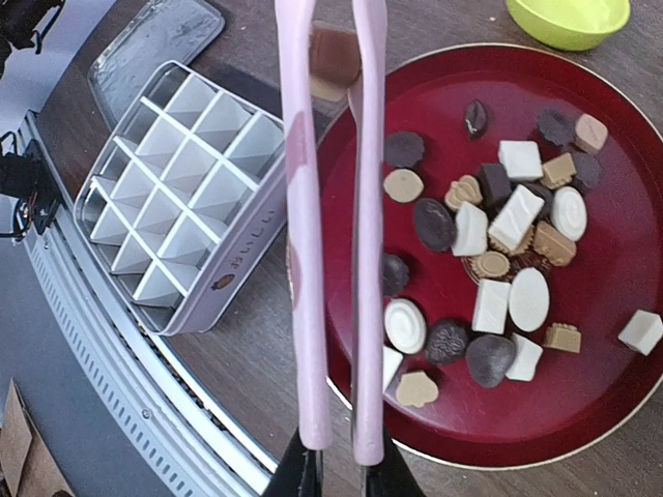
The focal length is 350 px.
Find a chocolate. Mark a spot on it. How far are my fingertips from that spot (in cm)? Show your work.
Where the fingertips would meet: at (342, 433), depth: about 9.2 cm
Chocolate: at (433, 222), depth: about 22.1 cm
Ahead = object depth - fingertip depth = 22.1 - 9.2 = 12.9 cm
Right of the fingertips: about 6.1 cm
Down from the fingertips: about -7.0 cm
Total distance = sqrt(ahead^2 + right^2 + down^2) = sqrt(12.9^2 + 6.1^2 + (-7.0)^2) = 15.9 cm
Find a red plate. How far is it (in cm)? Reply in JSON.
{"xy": [519, 424], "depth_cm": 20.1}
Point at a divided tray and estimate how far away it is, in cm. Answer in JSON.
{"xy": [180, 206], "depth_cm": 24.1}
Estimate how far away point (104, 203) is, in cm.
30.4
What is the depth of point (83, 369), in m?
0.317
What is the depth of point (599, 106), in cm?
20.6
